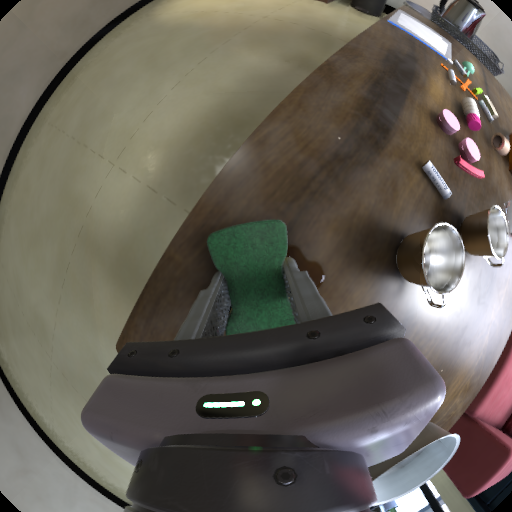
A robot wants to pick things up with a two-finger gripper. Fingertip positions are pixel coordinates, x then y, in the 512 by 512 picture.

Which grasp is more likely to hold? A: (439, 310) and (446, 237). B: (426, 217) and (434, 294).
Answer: B

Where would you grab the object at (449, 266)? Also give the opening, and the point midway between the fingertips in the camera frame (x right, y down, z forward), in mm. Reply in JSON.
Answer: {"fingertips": [[423, 215], [423, 301]], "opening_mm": 83, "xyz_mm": [163, 2, 155]}

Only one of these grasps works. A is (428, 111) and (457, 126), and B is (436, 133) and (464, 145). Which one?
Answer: A

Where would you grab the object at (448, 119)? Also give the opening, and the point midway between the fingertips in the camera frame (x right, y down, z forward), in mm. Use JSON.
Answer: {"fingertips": [[427, 118], [460, 130]], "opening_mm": 80, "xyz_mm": [275, -191, 170]}

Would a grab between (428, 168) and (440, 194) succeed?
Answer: No

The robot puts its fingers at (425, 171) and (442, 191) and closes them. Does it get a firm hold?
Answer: No

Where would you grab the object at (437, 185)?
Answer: [[414, 155], [451, 206]]

